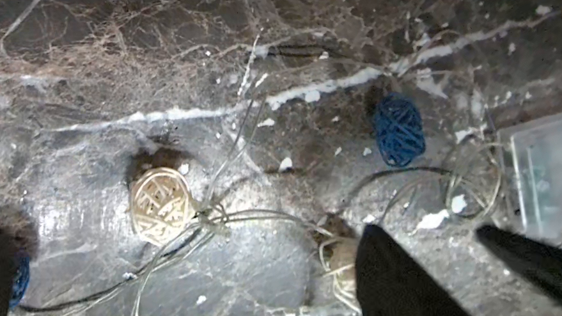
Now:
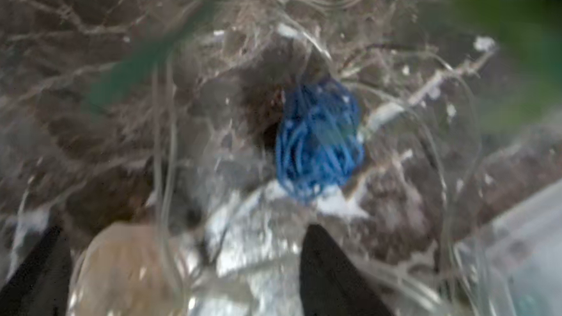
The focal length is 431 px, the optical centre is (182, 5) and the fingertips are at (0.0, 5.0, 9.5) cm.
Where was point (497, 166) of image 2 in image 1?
[535, 89]
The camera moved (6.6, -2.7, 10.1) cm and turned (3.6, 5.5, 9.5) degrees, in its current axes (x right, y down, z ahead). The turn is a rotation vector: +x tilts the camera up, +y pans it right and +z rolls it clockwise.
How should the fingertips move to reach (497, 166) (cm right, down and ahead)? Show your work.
Same point in image 1: (535, 89)
Lens distortion: small
Without the rotation = (535, 89) rotated by (-3.6, -5.5, -9.5) degrees = (484, 58)
Disparity in y = 58 - 166 = -108 px
Pixels from centre = 58 - 5 = 53 px
Depth = (focal length · move down - pixels from centre · move ahead) / disparity = (431 · (-2.7) - 53 · 10.1) / (-108) = (-1163.7 - 535.3) / (-108) = -1699 / (-108) = 15.7 cm
Right of the camera ≈ 11.5 cm
Down from the camera ≈ 5.5 cm
From the fingertips = (right, down, depth) - fingertips = (11.5, 5.5, 15.7) - (0.0, 5.0, 9.5) = (11.5, 0.5, 6.2) cm
Between the fingers? no
